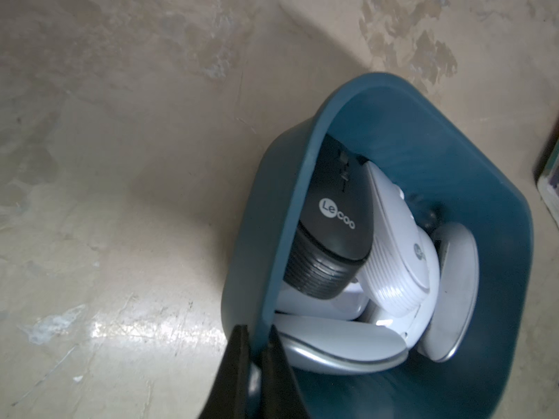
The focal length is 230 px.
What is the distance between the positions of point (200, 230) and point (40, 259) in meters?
0.084

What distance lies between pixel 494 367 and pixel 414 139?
0.640 ft

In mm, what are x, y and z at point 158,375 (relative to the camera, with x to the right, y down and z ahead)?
(-79, 101, 148)

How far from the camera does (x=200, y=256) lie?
15.2 centimetres

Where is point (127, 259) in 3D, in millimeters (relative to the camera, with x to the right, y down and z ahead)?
(-91, 28, 133)

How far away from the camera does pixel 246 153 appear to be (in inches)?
6.28

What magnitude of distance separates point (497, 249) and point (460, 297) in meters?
0.058

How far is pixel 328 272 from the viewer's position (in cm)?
12.1

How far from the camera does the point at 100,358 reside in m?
0.132

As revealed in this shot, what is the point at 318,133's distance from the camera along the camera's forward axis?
9.1 centimetres

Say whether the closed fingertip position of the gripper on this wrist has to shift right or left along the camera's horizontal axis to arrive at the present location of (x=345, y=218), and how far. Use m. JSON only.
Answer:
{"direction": "right", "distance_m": 0.044}

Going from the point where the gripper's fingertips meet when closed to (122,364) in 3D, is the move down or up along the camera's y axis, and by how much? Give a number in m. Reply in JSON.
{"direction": "down", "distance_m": 0.042}

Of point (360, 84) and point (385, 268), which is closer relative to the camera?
point (360, 84)

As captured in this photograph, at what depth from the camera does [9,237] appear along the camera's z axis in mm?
106

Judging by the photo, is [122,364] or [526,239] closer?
[122,364]

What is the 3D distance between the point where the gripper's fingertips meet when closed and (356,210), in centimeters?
8.0

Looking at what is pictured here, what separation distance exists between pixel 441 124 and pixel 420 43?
5.08 inches

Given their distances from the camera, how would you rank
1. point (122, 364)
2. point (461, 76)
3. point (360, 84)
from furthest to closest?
point (461, 76), point (122, 364), point (360, 84)

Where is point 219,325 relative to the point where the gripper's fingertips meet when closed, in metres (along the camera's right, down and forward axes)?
(-0.033, 0.028, 0.067)

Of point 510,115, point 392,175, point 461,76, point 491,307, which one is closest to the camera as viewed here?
point 392,175

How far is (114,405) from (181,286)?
7.7cm

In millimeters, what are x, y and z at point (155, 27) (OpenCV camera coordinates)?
(-72, -99, 127)

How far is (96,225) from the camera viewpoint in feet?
0.405

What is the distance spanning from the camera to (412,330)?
0.635 ft

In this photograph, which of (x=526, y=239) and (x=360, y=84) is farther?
(x=526, y=239)

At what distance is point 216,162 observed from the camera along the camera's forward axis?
0.495 feet

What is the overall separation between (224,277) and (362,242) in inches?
3.60
